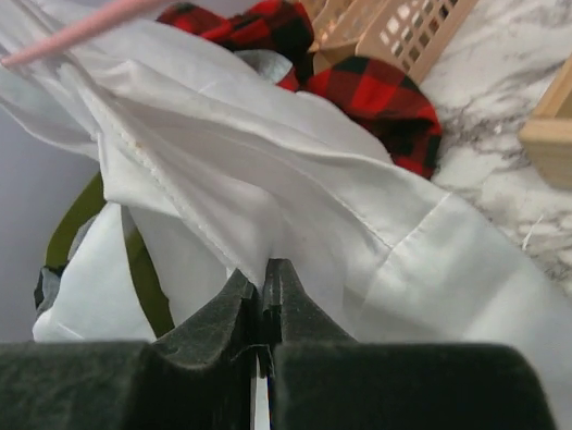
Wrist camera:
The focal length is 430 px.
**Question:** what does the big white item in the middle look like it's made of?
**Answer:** thin woven fabric

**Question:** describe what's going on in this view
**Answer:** A black gripper is up against a large piece of white fabric that fills most of the view. Behind it are some red-and-black plaid cloth, tan slotted baskets and a white marbled surface, with some olive green material on the left. A blurry pink bar crosses the top left corner.

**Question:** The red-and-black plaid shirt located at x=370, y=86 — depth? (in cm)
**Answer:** 41.4 centimeters.

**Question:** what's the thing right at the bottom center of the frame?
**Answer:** It's the black gripper, with its two fingers closed together.

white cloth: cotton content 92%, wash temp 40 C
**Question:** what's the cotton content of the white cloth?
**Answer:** 92%

